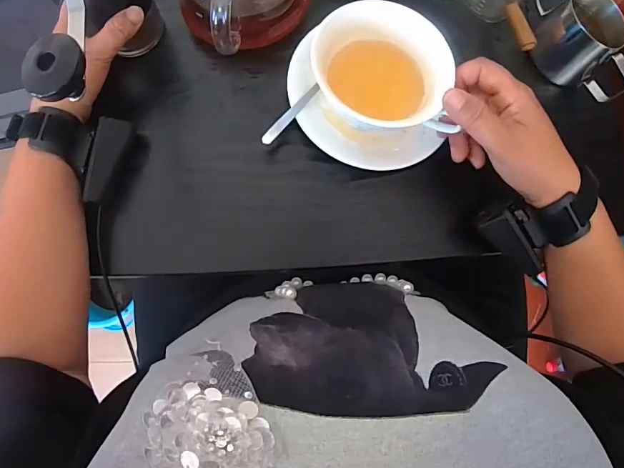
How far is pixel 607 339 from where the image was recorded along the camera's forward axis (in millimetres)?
271

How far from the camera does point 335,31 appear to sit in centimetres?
28.8

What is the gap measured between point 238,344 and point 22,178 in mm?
188

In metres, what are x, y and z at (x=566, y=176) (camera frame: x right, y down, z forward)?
(0.179, -0.037, 0.271)

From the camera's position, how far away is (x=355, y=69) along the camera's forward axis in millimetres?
292

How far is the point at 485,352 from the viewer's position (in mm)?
227

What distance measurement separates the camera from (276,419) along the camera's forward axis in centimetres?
20.7

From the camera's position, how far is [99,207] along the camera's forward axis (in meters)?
0.323

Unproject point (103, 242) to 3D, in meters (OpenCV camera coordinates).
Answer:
(-0.172, 0.010, 0.337)

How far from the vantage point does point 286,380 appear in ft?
0.738

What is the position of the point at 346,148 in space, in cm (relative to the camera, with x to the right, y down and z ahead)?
(2.8, -6.8, 34.7)

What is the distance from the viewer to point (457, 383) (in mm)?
212

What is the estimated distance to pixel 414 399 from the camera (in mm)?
209
